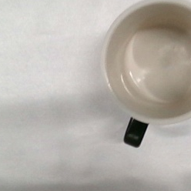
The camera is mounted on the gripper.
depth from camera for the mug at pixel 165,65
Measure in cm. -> Somewhere near 30cm.
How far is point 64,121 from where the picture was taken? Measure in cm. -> The camera is 33cm from point 64,121.
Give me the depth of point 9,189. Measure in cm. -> About 36cm.
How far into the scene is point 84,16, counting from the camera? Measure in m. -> 0.32m.
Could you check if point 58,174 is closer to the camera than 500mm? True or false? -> True.
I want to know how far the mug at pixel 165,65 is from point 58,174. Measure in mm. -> The distance is about 169mm.
